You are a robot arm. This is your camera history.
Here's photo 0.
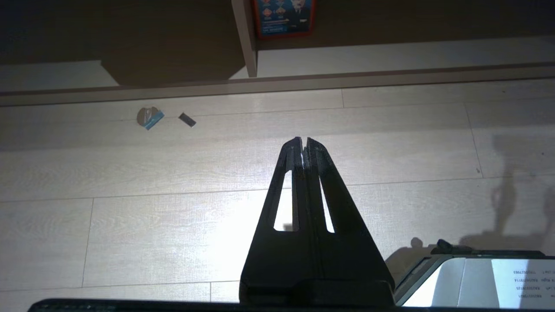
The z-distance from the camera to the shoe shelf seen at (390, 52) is sixty-seven centimetres.
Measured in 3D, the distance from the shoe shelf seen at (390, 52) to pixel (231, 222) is fifty-four centimetres.
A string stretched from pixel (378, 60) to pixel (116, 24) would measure sixty-five centimetres.
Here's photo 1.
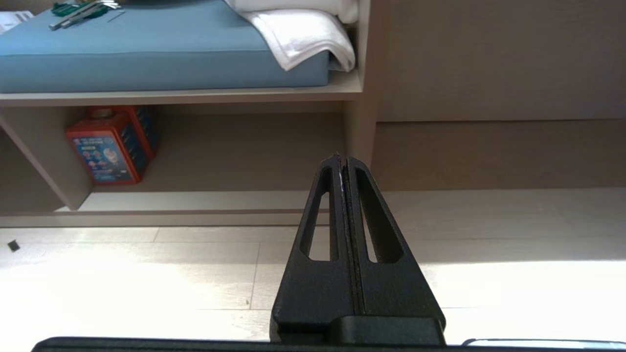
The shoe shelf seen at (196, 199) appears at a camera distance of ninety-three centimetres.
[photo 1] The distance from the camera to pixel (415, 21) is one hundred one centimetres.
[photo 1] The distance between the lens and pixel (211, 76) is sixty-six centimetres.
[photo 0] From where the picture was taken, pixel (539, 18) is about sixty-seven centimetres away.
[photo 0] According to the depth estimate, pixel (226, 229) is sixty-four centimetres from the camera.
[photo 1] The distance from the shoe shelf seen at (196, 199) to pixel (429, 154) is eighty centimetres.
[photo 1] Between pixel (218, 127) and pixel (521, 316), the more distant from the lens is pixel (218, 127).
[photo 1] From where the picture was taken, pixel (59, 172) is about eighty-five centimetres away.
